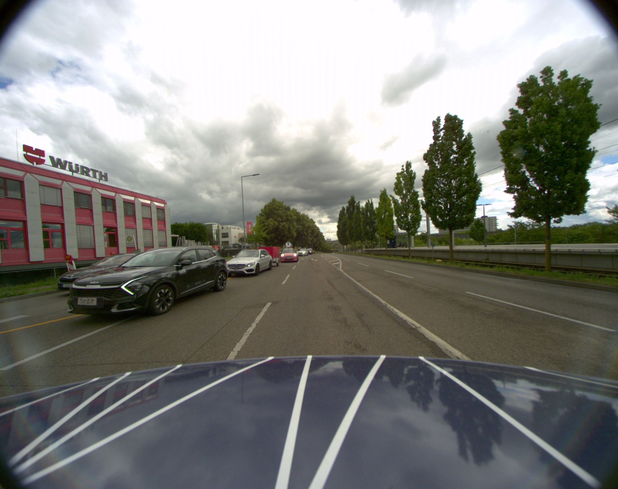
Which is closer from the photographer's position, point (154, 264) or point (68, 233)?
point (154, 264)

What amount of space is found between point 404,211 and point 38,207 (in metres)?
28.6

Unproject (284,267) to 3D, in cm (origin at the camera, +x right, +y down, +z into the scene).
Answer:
(-209, 165, 1752)

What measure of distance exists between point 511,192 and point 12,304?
61.0 feet

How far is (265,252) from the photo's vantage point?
14502 mm

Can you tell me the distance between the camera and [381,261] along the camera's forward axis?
19275 millimetres

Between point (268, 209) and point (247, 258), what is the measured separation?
98.3 feet

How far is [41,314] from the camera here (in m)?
5.98

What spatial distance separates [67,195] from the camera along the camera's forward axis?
17.7 metres

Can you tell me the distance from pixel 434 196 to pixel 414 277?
751cm

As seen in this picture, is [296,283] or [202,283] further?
[296,283]

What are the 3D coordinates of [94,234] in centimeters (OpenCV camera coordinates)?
(-1944, -109, 1958)

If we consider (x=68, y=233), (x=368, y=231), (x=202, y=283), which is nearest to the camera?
(x=202, y=283)

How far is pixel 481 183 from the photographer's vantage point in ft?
45.4

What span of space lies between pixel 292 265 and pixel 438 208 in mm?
11756

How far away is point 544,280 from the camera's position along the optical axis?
772cm

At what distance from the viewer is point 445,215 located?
13581 millimetres

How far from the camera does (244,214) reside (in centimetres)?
2922

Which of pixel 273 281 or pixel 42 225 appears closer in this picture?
pixel 273 281

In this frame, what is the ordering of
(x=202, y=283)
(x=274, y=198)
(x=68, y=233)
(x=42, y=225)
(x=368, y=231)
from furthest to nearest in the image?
(x=274, y=198)
(x=368, y=231)
(x=68, y=233)
(x=42, y=225)
(x=202, y=283)

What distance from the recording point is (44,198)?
1635 centimetres

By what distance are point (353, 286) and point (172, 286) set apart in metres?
5.93

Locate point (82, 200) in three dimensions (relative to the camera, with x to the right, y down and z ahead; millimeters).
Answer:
(-19677, -3961, 18762)
